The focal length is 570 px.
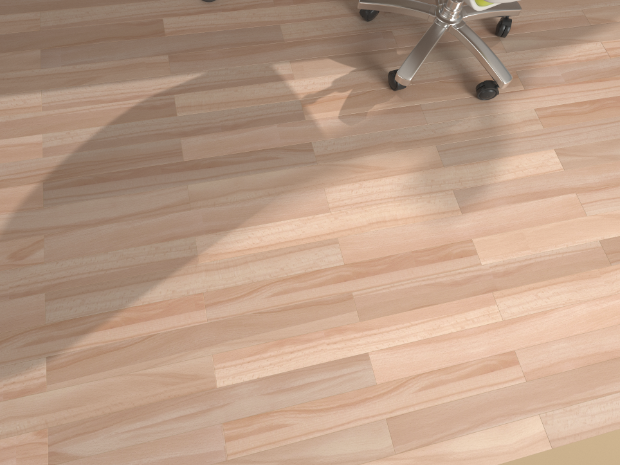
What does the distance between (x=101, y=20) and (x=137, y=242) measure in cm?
86

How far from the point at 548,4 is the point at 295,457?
193 cm

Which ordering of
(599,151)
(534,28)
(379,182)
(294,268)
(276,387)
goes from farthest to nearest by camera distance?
(534,28) > (599,151) > (379,182) > (294,268) > (276,387)

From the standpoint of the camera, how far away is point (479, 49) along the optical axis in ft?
6.17

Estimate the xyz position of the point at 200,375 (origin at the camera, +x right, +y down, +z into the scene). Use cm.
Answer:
(-29, 37, 155)

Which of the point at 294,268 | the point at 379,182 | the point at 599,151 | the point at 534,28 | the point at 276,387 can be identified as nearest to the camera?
the point at 276,387

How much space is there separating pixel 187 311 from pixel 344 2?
50.8 inches

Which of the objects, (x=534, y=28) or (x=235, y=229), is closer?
(x=235, y=229)

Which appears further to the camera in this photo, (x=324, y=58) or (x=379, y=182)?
(x=324, y=58)

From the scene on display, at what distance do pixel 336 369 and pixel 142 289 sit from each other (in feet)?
1.90

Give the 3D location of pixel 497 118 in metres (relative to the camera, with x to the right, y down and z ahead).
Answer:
(0.66, -0.40, 1.96)

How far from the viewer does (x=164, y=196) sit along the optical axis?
1722 millimetres

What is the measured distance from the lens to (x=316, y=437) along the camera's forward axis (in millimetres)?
1524

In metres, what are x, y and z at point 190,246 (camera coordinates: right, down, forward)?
(-0.35, 0.04, 1.67)

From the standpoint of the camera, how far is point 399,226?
1.77 metres

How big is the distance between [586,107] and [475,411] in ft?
3.85

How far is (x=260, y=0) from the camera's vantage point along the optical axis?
6.73ft

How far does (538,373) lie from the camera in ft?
5.39

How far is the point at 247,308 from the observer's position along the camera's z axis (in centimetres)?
163

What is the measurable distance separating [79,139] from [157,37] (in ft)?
1.54

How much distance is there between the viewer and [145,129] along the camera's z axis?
180cm

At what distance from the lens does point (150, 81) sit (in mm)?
1869

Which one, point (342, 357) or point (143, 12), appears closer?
point (342, 357)
